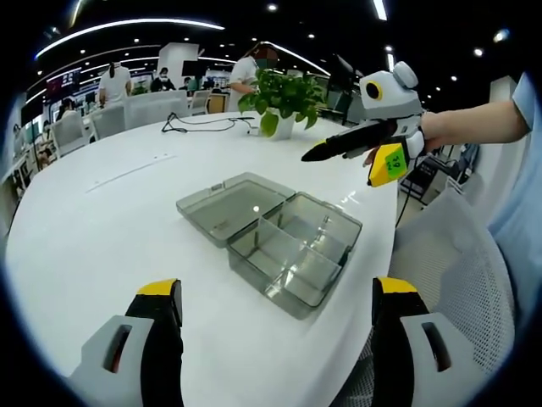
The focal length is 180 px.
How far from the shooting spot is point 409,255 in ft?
0.804

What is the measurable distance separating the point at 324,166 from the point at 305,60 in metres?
5.510

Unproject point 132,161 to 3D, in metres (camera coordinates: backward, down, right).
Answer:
(-0.386, -0.118, -0.415)

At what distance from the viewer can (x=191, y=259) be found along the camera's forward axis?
0.660ft

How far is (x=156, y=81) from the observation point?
239.3 cm

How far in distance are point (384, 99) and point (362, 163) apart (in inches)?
21.17

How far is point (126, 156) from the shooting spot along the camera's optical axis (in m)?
0.411

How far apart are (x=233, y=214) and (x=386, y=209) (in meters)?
0.367

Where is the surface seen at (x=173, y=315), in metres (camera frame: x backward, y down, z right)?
(-0.063, 0.055, -0.049)

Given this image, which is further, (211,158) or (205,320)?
(211,158)

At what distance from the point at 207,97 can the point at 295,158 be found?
2.723 metres

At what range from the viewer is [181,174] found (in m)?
0.367

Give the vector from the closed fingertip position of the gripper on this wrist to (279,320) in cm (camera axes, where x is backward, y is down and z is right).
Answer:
(-4.3, 6.6, 0.1)

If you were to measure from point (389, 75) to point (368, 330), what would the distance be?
1.005ft

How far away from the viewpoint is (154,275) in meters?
0.167

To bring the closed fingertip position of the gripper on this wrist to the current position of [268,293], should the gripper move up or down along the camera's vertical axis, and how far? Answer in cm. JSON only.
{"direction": "down", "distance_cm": 4.5}

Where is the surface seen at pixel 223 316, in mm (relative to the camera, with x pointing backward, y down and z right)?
(-152, 118, -53)

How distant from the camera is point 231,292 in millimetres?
178

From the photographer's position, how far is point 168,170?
0.372 meters

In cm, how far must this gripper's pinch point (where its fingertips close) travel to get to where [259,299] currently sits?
8.1

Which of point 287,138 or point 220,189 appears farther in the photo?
point 287,138

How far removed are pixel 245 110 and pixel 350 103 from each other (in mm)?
1733

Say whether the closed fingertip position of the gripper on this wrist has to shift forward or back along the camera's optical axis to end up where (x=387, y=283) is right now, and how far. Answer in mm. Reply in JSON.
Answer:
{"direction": "back", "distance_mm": 31}

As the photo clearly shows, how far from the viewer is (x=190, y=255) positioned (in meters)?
0.206

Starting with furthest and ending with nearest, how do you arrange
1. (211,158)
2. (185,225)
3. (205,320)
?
(211,158) > (185,225) > (205,320)

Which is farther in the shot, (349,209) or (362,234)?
(349,209)

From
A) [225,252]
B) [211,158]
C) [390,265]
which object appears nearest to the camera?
[225,252]
